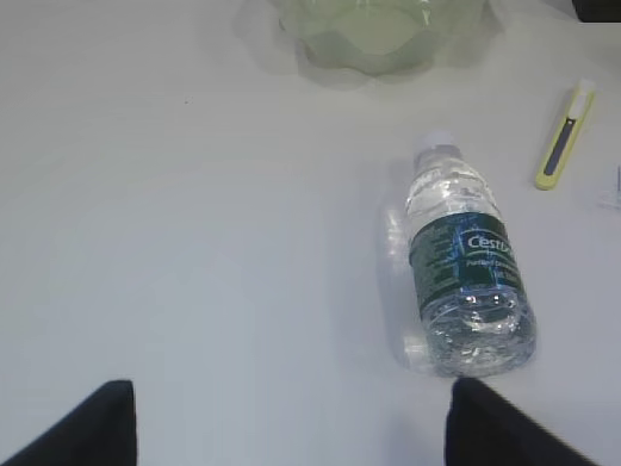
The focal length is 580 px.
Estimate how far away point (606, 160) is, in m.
0.456
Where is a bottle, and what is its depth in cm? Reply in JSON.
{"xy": [476, 315], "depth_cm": 32.3}
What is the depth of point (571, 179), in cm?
44.6
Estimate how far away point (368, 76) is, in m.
0.537
